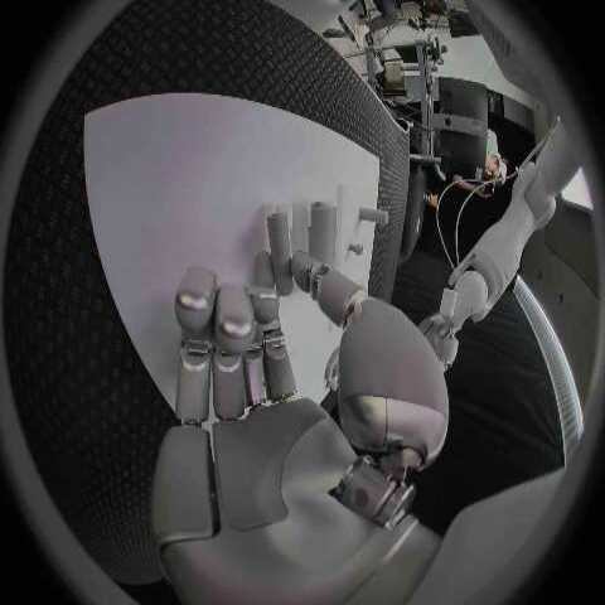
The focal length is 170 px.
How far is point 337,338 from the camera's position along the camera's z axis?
0.996 ft

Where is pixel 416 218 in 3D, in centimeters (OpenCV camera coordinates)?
(93.0, -52.1, 109.4)

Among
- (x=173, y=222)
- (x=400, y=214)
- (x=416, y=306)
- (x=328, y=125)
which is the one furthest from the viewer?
(x=416, y=306)

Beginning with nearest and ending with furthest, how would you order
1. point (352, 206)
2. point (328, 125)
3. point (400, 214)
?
point (328, 125), point (352, 206), point (400, 214)

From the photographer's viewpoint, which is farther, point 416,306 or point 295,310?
point 416,306

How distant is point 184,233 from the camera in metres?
0.09

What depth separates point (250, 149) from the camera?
102 mm

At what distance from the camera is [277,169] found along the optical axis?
12.4 centimetres

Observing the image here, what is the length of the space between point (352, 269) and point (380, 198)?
16.2 centimetres

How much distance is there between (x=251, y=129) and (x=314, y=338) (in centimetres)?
21.2

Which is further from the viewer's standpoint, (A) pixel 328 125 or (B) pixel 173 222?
(A) pixel 328 125

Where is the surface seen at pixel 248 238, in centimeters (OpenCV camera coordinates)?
(-3.9, -3.8, 12.4)

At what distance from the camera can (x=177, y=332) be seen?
9.9 centimetres

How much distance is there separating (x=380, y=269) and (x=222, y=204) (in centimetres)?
41.9

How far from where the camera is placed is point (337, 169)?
17.9 cm

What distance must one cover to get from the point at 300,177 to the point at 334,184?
0.06m

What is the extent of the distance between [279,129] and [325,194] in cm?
8.0

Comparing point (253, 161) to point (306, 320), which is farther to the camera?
point (306, 320)

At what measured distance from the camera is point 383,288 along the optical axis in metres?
0.51

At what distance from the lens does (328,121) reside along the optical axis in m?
0.15

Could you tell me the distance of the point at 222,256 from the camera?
0.11m

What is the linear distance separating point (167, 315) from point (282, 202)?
0.380 ft

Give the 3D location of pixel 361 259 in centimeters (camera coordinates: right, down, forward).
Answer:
(11.2, -6.0, 29.2)
